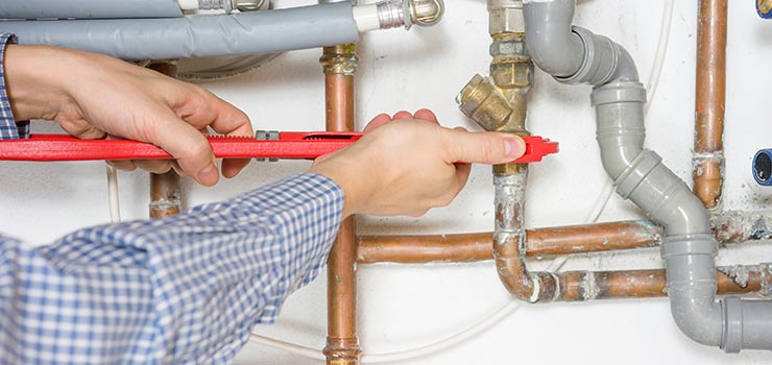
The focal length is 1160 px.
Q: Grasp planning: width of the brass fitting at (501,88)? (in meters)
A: 0.045 m
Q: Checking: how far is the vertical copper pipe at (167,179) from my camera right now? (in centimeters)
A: 94.7 cm
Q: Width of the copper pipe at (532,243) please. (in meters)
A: 0.020 m
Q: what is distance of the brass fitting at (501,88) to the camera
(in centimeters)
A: 90.7 cm
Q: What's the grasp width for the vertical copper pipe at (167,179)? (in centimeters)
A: 2.2 cm
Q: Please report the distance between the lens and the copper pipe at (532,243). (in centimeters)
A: 94.2 cm
